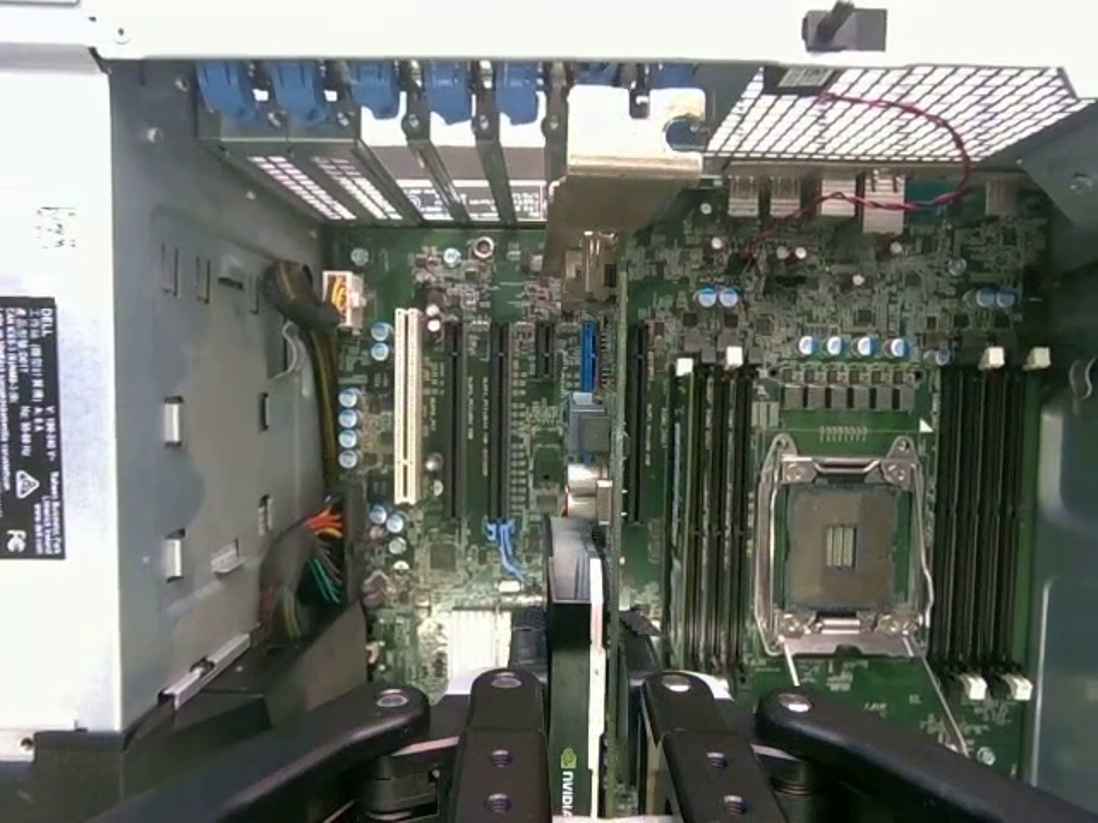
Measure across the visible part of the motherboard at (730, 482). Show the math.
True size: about 31.3 cm
Edge pixels: (345, 485), (1031, 480)
Size in the image = sqrt((1031 - 345)^2 + (485 - 480)^2) = 686 px
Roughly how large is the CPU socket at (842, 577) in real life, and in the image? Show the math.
True size: about 8.6 cm
Edge pixels: (842, 456), (842, 647)
Size in the image = 647 - 456 = 191 px
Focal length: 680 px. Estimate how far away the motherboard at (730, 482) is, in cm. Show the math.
Depth = focal length * true size / size in the image = 680 * 31.3 / 686 = 31.0 cm
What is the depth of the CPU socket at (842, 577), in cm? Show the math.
Depth = focal length * true size / size in the image = 680 * 8.6 / 191 = 30.6 cm
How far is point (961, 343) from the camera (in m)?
0.302
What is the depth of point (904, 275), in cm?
30.4
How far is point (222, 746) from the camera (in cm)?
18.9
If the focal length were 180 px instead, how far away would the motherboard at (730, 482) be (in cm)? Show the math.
Depth = focal length * true size / size in the image = 180 * 31.3 / 686 = 8.2 cm
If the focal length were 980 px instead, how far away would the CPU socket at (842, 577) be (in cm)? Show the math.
Depth = focal length * true size / size in the image = 980 * 8.6 / 191 = 44.1 cm
